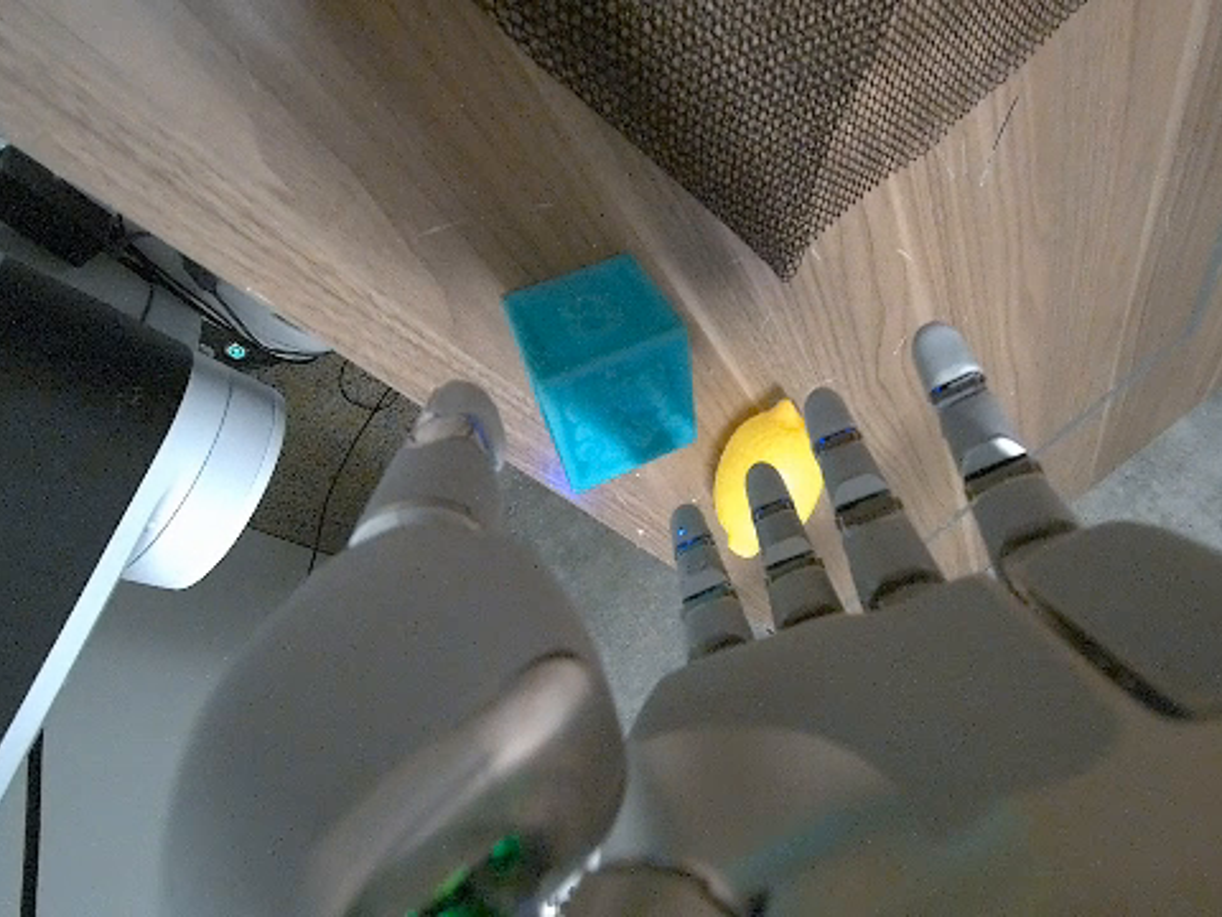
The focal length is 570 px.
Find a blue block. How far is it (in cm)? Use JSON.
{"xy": [596, 329], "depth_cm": 20.2}
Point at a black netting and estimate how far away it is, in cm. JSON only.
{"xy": [780, 98], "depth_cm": 21.5}
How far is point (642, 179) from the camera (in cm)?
21.3
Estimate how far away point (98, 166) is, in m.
0.147
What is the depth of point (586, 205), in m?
0.210
